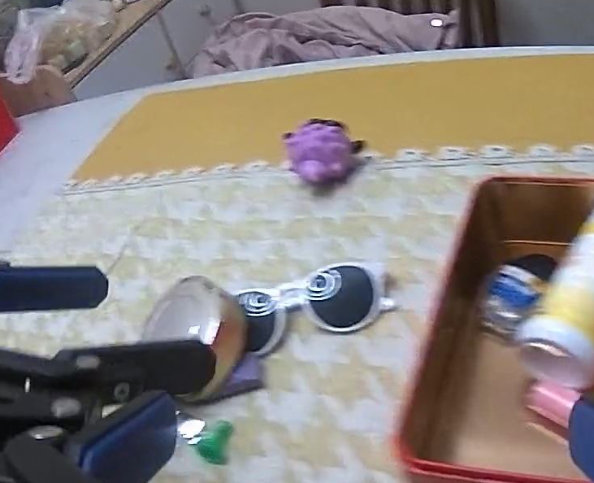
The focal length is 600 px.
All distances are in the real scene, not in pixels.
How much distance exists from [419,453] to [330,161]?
258mm

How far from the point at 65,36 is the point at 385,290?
776 mm

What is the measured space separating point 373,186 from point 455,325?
0.595 feet

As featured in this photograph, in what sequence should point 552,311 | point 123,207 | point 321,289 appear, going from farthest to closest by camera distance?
point 123,207
point 321,289
point 552,311

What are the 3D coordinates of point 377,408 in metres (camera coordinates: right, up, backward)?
(0.042, -0.090, -0.317)

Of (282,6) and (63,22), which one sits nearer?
(63,22)

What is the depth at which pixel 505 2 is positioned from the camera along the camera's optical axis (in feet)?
3.806

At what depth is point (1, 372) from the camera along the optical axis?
0.459 ft

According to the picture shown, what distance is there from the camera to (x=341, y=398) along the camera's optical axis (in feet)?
1.082

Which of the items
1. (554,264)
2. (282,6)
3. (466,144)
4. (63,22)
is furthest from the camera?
(282,6)

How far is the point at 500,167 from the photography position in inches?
17.03

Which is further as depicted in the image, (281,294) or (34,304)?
(281,294)

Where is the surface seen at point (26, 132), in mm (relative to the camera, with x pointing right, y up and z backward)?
(-412, 163, -840)

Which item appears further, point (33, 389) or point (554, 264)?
point (554, 264)

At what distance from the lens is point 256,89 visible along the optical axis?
0.665 m

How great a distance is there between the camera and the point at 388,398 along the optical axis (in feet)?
1.049

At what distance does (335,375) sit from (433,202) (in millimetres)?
156

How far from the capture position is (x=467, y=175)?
0.439m

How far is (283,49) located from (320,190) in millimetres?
691

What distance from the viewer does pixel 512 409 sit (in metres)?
0.285

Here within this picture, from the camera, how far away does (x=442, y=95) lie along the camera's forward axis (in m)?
0.532

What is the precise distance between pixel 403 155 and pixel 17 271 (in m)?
0.330

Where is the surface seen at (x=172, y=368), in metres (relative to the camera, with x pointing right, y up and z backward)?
(-0.039, -0.039, -0.182)
